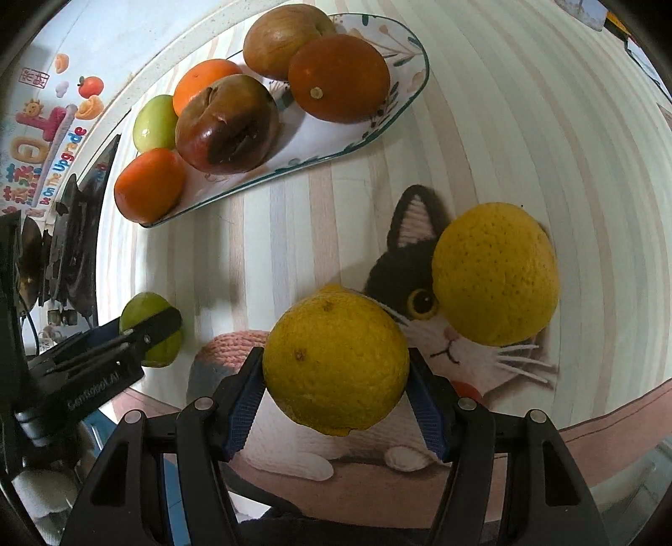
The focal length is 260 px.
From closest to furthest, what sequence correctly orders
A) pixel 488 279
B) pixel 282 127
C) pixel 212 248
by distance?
pixel 488 279 < pixel 282 127 < pixel 212 248

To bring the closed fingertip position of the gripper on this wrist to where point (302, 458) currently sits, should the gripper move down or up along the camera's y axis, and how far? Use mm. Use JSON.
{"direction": "down", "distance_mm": 79}

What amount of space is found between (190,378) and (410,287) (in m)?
0.181

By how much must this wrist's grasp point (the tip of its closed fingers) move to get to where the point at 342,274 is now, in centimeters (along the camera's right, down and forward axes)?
(0.4, -4.2, 1.2)

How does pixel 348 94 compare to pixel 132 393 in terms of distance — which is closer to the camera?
pixel 348 94

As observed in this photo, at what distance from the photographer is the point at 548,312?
0.233ft

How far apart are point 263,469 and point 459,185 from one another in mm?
231

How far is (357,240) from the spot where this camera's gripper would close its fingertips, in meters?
0.062

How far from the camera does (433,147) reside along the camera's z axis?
125mm

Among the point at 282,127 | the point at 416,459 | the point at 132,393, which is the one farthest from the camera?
the point at 132,393

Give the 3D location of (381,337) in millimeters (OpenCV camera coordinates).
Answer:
(17, 19, 90)

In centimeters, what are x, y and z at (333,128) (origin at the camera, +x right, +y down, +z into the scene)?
(-0.1, -9.4, 13.6)

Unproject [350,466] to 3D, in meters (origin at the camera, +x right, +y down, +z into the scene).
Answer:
(0.011, 0.115, 0.135)

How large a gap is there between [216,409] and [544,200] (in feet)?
0.591

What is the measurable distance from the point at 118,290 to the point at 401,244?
0.308 m

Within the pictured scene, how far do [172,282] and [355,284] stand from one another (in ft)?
0.511

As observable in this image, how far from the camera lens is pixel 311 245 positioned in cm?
14.7

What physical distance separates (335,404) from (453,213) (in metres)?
0.108

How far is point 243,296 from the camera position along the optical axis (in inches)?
6.39

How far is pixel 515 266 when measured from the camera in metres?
0.071

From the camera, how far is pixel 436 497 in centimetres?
11.6

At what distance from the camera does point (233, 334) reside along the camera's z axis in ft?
0.539

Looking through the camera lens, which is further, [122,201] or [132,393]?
[132,393]

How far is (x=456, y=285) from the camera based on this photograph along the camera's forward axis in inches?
3.32

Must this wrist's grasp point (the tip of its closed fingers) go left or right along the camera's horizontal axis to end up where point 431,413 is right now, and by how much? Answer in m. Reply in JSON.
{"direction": "right", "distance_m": 0.031}

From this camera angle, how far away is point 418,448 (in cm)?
12.2

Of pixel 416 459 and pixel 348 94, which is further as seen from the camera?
pixel 416 459
